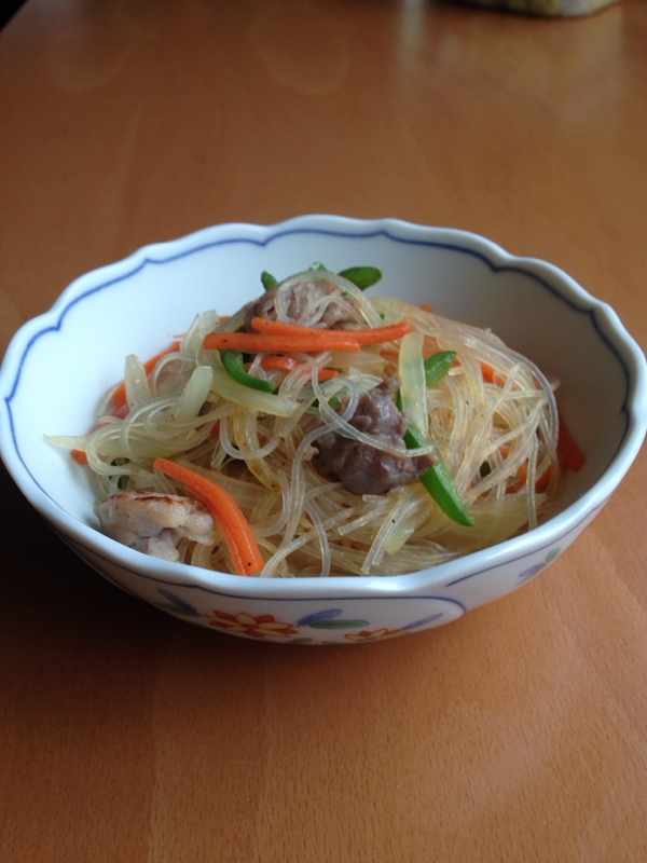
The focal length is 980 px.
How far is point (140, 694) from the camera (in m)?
0.236
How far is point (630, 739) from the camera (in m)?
0.227
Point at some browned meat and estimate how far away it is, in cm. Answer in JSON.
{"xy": [370, 459], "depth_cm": 23.7}
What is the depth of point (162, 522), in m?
0.229
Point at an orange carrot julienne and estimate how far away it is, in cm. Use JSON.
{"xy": [333, 334], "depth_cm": 25.8}
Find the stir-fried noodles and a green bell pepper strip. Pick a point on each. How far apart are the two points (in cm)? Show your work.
Stir-fried noodles: at (324, 440), depth ≈ 24.7 cm
Green bell pepper strip: at (438, 479), depth ≈ 23.9 cm
Gap in the image plane ≈ 2.9 cm
Depth gap = 24.7 - 23.9 = 0.8 cm
Distance = sqrt(gap in the image plane^2 + depth gap^2) = sqrt(2.9^2 + 0.8^2) = 3.0 cm
